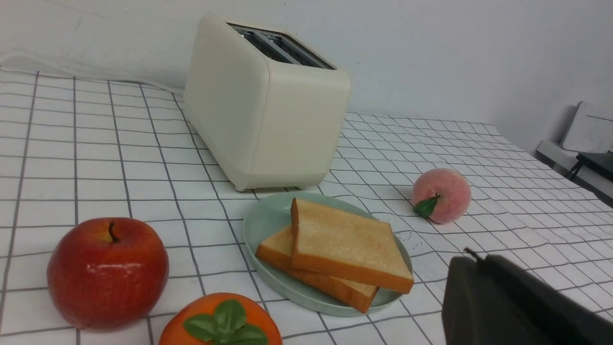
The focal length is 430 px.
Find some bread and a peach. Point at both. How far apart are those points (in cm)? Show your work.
Bread: at (343, 248), depth ≈ 40.9 cm
Peach: at (441, 195), depth ≈ 57.2 cm
Offset in the image plane ≈ 14.9 cm
Depth offset = 57.2 - 40.9 = 16.3 cm
Distance = √(offset in the image plane² + depth offset²) = √(14.9² + 16.3²) = 22.1 cm
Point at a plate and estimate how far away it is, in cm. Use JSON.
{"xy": [269, 217], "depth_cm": 49.2}
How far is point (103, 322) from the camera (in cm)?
28.9
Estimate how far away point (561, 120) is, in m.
1.14
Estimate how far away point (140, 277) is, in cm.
29.3
